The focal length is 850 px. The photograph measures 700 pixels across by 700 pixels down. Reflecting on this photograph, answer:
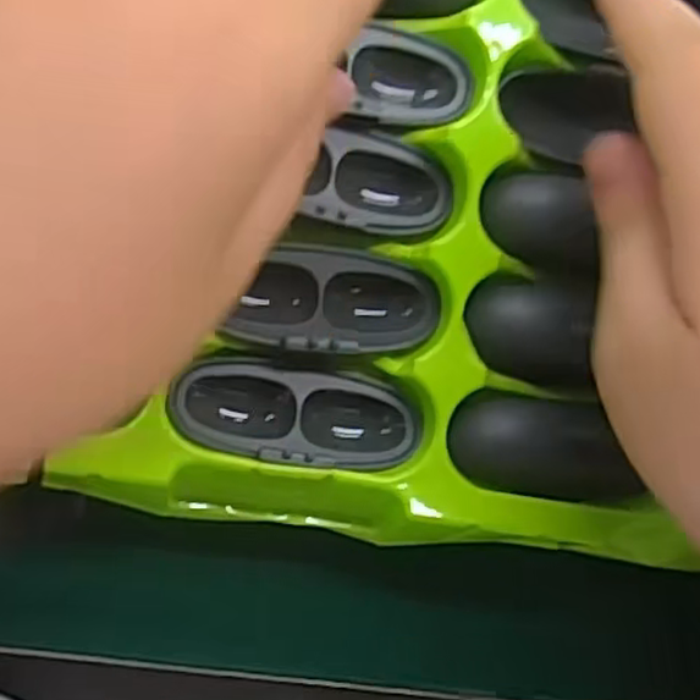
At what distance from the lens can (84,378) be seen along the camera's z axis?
0.418 feet

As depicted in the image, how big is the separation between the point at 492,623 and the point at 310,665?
6.4cm

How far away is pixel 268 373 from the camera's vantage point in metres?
0.229

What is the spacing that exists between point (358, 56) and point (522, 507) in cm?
13.0

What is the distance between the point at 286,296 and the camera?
224 mm

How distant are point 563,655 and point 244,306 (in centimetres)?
16.3

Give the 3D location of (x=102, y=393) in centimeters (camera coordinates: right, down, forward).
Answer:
(-3.9, 0.7, 13.2)

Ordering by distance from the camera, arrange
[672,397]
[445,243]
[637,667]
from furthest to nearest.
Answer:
[637,667] > [445,243] > [672,397]

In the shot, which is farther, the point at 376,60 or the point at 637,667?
the point at 637,667

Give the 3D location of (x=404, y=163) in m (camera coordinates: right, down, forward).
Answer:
(0.015, -0.052, 0.237)

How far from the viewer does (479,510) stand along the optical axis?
229 mm

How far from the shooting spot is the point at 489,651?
0.292 m

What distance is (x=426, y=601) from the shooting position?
29.6cm

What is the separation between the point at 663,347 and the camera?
0.177 meters

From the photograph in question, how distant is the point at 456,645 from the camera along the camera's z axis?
294 millimetres

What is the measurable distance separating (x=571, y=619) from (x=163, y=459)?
0.502ft

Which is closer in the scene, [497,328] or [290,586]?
[497,328]

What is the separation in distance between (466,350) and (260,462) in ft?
0.203

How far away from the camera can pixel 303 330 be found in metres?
0.223

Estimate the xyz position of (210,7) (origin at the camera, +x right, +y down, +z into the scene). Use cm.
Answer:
(-1.8, -4.5, 11.1)

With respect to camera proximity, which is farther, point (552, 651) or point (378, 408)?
point (552, 651)

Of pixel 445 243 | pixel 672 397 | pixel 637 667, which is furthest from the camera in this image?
pixel 637 667

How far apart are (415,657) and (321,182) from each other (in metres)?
0.168
